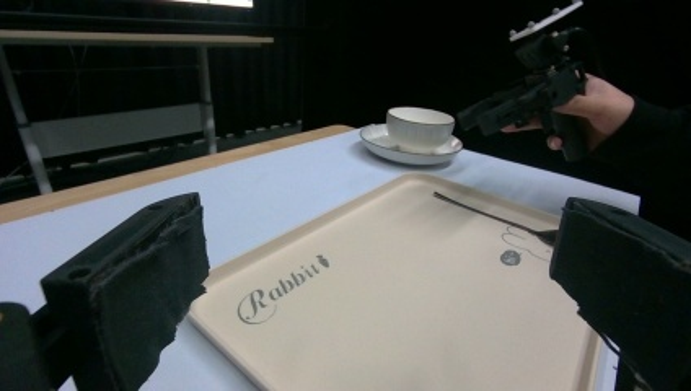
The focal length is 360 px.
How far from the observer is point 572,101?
0.378 m

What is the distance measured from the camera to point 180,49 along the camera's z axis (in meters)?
2.120

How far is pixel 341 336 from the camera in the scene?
255 mm

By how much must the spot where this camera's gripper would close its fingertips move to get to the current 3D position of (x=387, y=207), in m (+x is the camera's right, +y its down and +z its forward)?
(0.042, 0.007, 0.328)

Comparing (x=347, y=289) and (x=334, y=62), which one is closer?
(x=347, y=289)

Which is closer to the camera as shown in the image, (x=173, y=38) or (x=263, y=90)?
(x=173, y=38)

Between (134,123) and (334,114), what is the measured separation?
95.7 centimetres

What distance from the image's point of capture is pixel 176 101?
220.7cm

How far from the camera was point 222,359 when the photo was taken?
233mm

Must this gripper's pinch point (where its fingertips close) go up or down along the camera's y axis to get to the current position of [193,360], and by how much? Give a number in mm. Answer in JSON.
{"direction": "down", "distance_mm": 100}

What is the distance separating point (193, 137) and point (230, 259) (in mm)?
2334

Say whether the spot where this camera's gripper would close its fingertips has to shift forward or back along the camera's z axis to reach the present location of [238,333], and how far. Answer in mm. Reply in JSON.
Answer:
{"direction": "forward", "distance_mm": 137}

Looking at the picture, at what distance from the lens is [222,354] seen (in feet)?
0.775

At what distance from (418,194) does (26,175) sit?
84.66 inches

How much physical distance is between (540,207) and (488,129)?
5.97 inches

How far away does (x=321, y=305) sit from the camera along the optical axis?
0.282 metres

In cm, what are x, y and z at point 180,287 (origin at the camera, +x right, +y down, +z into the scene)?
(-3.7, 2.1, 7.9)

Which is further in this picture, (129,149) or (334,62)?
(129,149)

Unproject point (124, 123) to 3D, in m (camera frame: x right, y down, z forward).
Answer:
(-1.022, -0.337, 1.624)

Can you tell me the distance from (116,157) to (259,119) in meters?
1.045

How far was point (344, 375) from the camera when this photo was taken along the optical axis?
227 millimetres

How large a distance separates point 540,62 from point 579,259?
0.383 metres

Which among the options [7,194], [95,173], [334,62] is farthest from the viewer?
[95,173]

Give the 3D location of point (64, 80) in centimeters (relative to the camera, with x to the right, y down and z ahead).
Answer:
(-139.3, -57.1, 173.6)

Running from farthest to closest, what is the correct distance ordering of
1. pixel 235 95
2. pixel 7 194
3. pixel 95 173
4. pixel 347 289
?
1. pixel 235 95
2. pixel 95 173
3. pixel 7 194
4. pixel 347 289

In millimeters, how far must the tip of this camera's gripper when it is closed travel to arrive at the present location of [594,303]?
60

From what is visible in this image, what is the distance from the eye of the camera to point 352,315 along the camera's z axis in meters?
0.275
